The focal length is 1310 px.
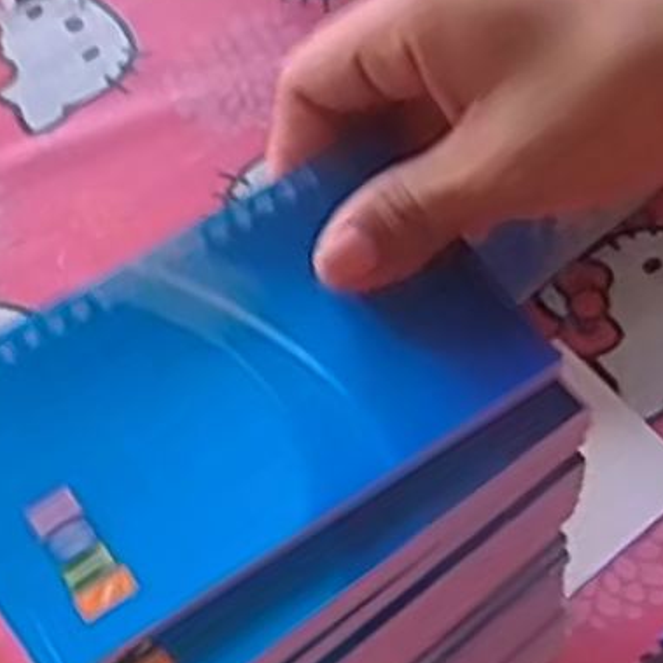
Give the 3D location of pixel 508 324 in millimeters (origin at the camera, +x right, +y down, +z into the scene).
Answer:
(42, -2, 310)

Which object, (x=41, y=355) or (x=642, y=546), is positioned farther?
(x=642, y=546)

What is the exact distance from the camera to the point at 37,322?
1.035 ft

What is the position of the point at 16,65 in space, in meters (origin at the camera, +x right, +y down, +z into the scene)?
(-0.141, -0.120, 0.610)

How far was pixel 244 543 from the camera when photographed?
0.295 meters

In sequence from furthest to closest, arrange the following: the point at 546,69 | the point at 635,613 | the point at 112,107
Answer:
1. the point at 112,107
2. the point at 635,613
3. the point at 546,69

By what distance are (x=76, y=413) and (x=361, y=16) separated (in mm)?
114

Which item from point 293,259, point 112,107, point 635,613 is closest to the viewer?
point 293,259

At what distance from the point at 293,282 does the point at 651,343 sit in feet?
0.756

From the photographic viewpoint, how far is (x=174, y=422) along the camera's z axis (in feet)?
1.009

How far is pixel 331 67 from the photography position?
31.7 cm

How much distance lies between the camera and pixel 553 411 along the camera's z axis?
1.000ft

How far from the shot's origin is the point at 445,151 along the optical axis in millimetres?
304

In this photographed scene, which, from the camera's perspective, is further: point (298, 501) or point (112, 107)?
point (112, 107)

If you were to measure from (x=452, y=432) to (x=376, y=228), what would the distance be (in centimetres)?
5.2

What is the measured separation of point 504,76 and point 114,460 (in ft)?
0.408

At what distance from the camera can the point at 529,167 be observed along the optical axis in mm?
298

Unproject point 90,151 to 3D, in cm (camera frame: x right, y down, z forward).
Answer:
(-10.4, -7.8, 58.4)

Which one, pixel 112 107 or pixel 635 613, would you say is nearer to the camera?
pixel 635 613

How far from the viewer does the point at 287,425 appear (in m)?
0.305

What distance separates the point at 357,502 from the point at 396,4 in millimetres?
115

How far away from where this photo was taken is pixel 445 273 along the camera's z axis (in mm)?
317

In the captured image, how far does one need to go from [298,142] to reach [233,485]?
0.287 feet
